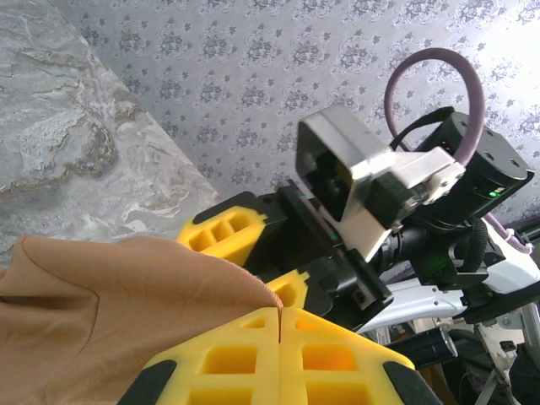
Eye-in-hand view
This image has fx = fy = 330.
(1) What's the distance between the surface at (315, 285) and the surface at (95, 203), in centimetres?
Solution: 36.9 centimetres
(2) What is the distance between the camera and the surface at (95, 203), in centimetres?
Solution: 42.7 centimetres
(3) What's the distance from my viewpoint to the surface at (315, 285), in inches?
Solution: 6.3 inches
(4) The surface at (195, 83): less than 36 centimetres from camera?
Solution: no
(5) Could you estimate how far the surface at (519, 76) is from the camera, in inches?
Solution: 22.1 inches
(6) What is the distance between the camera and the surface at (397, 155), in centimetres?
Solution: 15.0 centimetres
